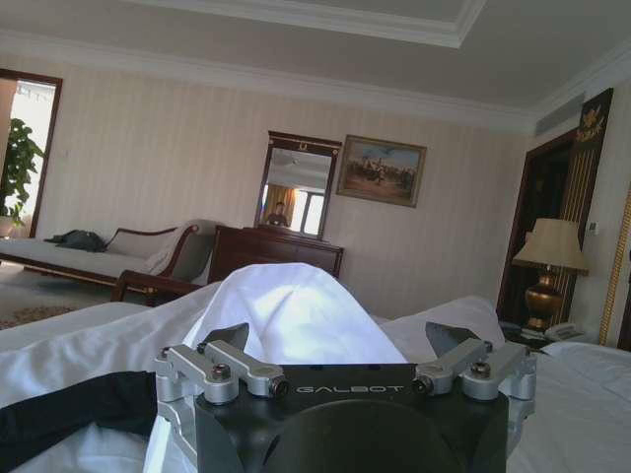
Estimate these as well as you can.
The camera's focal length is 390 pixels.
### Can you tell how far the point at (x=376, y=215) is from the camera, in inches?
About 147.7 in.

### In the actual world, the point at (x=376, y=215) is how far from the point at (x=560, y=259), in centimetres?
About 173.6 cm.

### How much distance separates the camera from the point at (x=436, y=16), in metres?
About 2.645 m.

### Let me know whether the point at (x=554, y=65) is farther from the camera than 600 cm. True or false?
False.

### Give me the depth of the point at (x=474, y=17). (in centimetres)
About 242.7 cm.

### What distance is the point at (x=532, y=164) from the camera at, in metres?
About 3.438 m.

